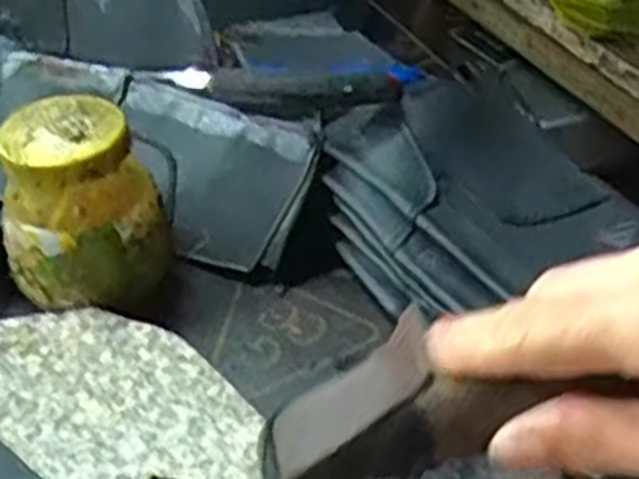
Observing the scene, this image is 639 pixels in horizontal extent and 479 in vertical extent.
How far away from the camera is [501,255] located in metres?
0.39

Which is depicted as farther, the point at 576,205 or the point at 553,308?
the point at 576,205

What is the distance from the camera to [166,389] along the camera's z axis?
0.38 meters

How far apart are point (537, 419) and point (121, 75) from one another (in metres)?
0.32

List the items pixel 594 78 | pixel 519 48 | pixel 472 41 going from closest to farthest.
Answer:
pixel 594 78
pixel 519 48
pixel 472 41

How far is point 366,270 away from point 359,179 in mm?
45

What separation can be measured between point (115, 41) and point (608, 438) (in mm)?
386

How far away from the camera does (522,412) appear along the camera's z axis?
0.26 metres

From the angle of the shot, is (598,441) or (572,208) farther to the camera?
(572,208)

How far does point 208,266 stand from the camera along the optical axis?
1.490 feet

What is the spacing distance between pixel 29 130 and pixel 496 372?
237mm

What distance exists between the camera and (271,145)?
0.45 m

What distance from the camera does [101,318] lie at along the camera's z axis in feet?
1.34

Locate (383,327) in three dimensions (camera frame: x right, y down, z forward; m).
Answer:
(0.030, 0.041, 0.421)

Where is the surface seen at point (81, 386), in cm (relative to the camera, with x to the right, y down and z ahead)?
(-9.9, 6.1, 38.0)

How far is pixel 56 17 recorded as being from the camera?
52.8cm

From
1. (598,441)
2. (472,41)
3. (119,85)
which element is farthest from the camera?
(472,41)

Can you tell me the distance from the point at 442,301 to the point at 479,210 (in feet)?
0.15

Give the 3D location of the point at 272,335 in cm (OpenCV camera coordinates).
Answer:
(-2.2, 4.5, 42.3)

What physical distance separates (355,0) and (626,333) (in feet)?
1.38

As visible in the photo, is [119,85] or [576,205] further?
[119,85]

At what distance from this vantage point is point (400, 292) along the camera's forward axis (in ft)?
1.37

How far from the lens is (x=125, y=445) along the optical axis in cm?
35.6
